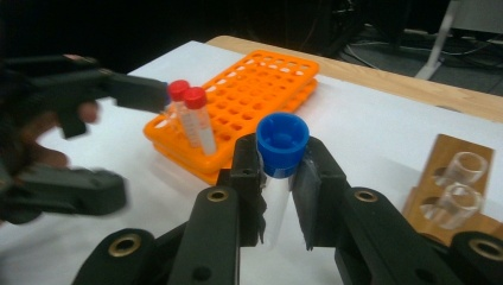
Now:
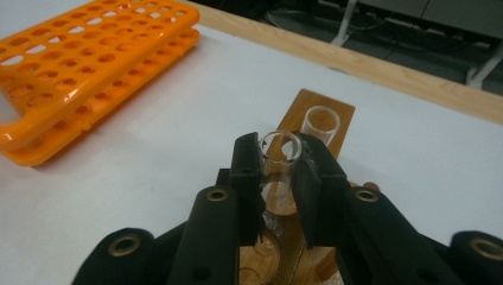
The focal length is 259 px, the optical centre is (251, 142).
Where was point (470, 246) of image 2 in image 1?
on the gripper
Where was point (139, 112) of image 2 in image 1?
hidden
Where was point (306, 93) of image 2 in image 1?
[444, 137]
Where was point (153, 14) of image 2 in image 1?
[283, 69]
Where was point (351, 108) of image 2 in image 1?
[490, 150]
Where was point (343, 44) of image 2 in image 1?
[434, 72]
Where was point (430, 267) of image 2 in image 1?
on the gripper
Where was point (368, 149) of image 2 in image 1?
[497, 186]
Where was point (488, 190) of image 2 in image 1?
out of view
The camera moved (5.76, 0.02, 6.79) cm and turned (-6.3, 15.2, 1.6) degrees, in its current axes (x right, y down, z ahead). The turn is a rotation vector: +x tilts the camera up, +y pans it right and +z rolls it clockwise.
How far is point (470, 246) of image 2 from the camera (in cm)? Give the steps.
Same point in image 1: it moves with the camera, so can't triangulate
Estimated depth ~ 5.6 cm
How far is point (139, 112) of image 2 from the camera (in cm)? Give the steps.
Same point in image 1: hidden, so can't triangulate
Estimated depth ~ 26.2 cm
